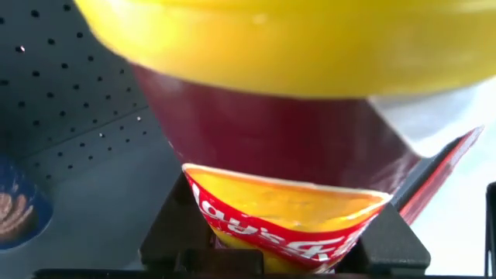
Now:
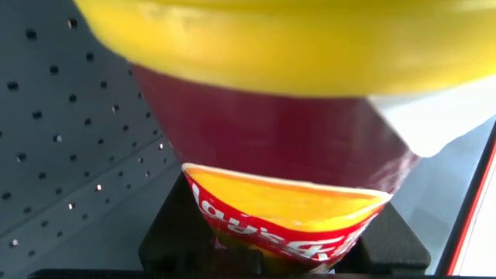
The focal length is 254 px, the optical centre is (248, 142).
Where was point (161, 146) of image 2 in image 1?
hidden
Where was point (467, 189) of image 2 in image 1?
[458, 139]
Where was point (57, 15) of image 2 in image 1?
out of view
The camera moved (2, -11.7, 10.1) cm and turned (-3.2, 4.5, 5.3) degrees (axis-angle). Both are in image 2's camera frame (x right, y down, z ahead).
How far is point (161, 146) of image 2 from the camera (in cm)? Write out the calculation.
Match in image 1: hidden, so can't triangulate
Depth by eye ≈ 29.1 cm
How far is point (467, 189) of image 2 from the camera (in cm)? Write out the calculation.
Match in image 1: (458, 139)
Lens distortion: small
Corrected for the turn = (458, 139) rotated by (3.2, -4.5, -5.3) degrees = (425, 108)
Shift in y = 108 - 189 = -81 px
Pixels from centre = 108 - 142 = -34 px
Depth = (focal length × move down - pixels from centre × move ahead) / shift = (254 × (-11.7) - (-34) × 10.1) / (-81) = (-2971.8 - (-343.4)) / (-81) = -2628.4 / (-81) = 32.4 cm
